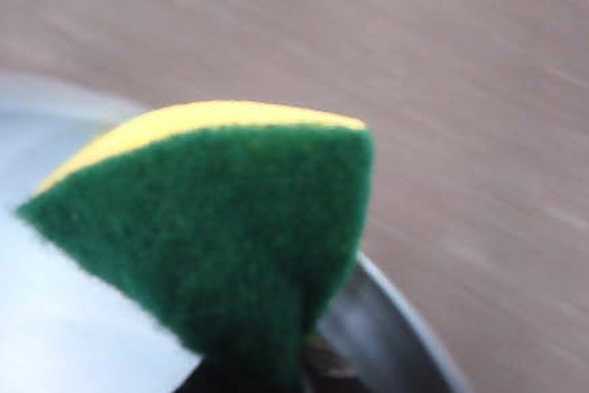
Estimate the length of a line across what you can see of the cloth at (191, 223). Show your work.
Physical size: about 3.8 cm
Edges: (146, 311), (256, 102)
Size in pixels = sqrt((256 - 146)^2 + (311 - 102)^2) = 236 px
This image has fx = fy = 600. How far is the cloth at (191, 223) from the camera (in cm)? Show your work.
Depth = focal length * physical size / size in pixels = 600 * 3.8 / 236 = 9.7 cm
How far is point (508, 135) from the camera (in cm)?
46.0
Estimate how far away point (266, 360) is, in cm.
10.0
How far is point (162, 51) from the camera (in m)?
0.449
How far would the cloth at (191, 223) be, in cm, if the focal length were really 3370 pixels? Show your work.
Depth = focal length * physical size / size in pixels = 3370 * 3.8 / 236 = 54.3 cm
